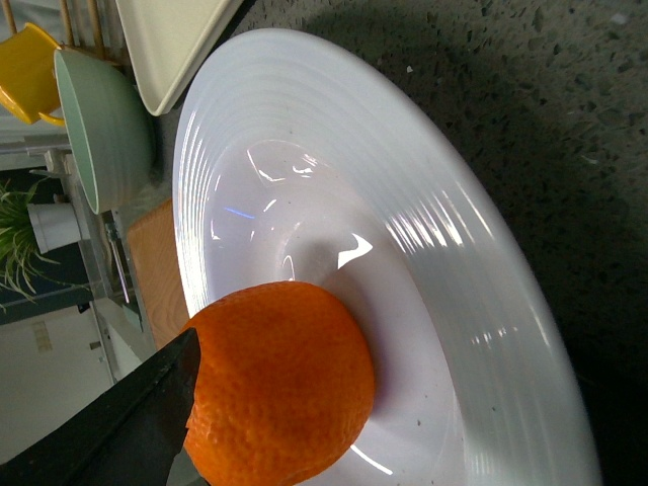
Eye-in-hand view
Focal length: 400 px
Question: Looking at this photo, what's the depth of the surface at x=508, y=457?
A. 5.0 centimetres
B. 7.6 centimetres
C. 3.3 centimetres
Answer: B

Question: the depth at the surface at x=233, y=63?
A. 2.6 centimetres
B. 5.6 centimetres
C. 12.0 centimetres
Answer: C

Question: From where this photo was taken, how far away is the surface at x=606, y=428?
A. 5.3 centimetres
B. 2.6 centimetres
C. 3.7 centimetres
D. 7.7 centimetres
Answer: D

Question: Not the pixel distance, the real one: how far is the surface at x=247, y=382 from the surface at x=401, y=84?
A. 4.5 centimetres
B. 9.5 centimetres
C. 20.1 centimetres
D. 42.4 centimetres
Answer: B

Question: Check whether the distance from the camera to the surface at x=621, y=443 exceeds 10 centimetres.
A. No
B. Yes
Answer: A

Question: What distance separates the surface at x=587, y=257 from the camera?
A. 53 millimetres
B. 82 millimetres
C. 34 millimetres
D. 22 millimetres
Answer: B

